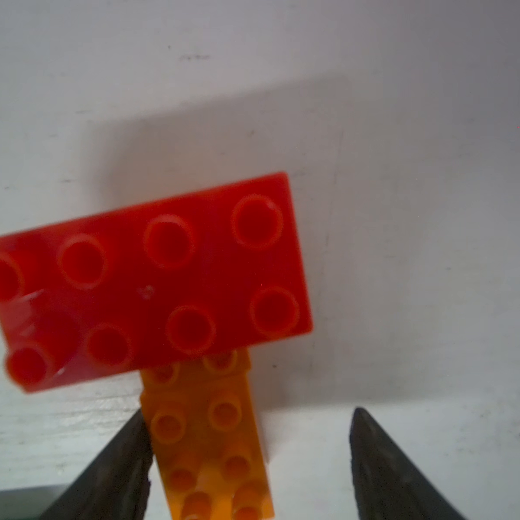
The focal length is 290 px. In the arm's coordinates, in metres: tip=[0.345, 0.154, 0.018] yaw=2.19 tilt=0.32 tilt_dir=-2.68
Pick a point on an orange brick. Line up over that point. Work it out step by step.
Orange brick: pixel (210, 432)
Going straight down, the gripper lands at: (248, 424)
Gap right in the image ≈ -0.012 m
Gap up in the image ≈ 0.006 m (measured in the arm's xy plane; from this camera angle, the point appears below the landing spot)
Image right, in the arm's axes = (cos(yaw), sin(yaw)) = (cos(2.19), sin(2.19)) = (-0.580, 0.814)
Image up, in the arm's axes = (-sin(yaw), cos(yaw)) = (-0.814, -0.580)
Move = gap right × image right + gap up × image up = -0.012 × (-0.580, 0.814) + 0.006 × (-0.814, -0.580) = (0.002, -0.013) m
New position = tip + move = (0.345, 0.154) + (0.002, -0.013) = (0.347, 0.141) m
Distance to move = √(0.002² + (-0.013)²) = 0.013 m
Lined up already (within 0.02 m)? 0.013 < 0.02, so yes
